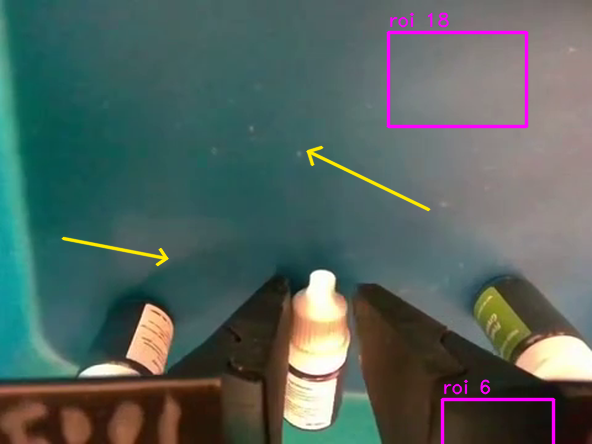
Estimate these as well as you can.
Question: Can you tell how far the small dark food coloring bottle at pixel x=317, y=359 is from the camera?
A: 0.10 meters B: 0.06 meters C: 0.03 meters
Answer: A

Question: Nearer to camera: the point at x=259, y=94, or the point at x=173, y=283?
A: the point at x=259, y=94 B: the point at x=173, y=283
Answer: A

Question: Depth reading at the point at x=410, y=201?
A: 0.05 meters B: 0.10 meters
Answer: B

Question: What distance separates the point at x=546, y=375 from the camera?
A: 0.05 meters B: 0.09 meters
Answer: B

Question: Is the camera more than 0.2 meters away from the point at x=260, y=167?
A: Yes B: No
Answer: B

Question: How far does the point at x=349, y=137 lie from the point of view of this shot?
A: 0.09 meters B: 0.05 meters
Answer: A

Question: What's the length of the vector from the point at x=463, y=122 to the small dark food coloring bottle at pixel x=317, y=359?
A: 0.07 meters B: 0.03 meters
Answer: A

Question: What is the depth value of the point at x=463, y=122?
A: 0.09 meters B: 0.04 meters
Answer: A

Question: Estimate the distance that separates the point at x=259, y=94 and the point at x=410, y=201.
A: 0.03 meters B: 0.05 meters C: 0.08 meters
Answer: B

